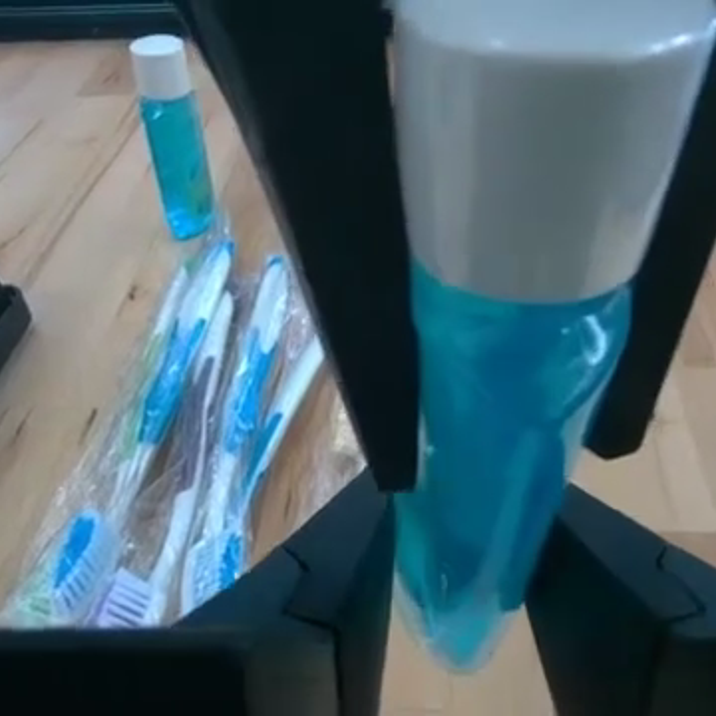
(1) Which direction should the gripper move sideways to give the white cap at x=158, y=50 a wide berth?
Solution: Right.
(2) Say the gripper slides left. Does it end up farther from the small blue bottle at x=170, y=112?
Solution: No.
(3) To get the small blue bottle at x=170, y=112 over to the blue white-capped bottle at x=545, y=90, would it have to move closer to the camera or farther from the camera?
Solution: Closer.
